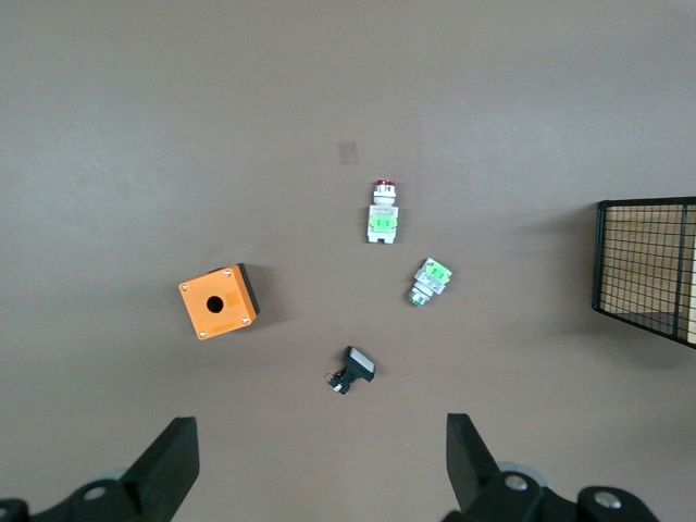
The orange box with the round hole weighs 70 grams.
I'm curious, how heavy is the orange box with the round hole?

70 grams

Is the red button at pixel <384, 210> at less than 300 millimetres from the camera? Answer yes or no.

No.

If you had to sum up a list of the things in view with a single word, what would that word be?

Hardware

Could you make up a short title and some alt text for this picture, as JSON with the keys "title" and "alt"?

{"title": "Scattered Parts", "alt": "An orange box with a round hole, three small parts and a black wire mesh container on a plain grey surface, with dark gripper fingers at the bottom edge."}

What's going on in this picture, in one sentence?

Two dark gripper fingers reach in from the bottom over a grey surface holding an orange box with a round hole, three small parts and a black wire mesh container.

